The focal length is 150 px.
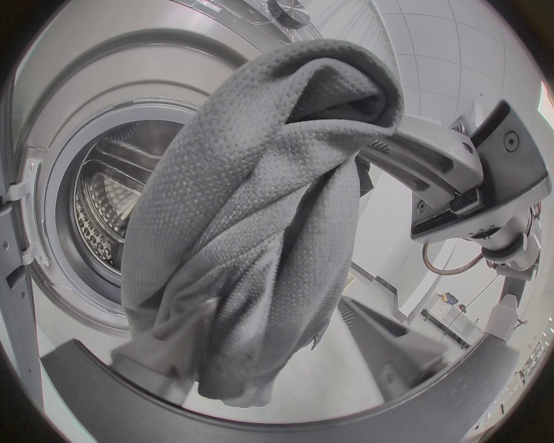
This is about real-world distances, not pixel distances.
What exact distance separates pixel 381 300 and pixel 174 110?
2.278 metres

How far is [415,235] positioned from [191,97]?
23.9cm

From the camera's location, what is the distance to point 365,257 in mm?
2152

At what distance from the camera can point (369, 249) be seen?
2.126 metres

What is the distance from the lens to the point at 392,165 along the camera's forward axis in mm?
66

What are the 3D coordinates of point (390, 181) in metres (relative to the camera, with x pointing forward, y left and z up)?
(2.004, -1.807, 0.626)

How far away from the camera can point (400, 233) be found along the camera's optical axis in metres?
1.872

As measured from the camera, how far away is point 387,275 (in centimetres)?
200.4

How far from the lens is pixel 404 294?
1.434m

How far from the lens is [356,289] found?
1.601m

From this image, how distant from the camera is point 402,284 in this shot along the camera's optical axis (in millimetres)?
1766

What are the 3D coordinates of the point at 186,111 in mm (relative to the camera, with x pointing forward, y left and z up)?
(110, 86, 104)

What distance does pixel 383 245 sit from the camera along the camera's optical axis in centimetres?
200.7

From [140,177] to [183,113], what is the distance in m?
0.331

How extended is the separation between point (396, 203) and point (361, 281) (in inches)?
51.13

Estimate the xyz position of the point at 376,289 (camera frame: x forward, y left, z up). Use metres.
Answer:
(1.827, -1.461, -0.999)

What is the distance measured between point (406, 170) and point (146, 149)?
484mm

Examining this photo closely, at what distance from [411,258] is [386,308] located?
3.390ft
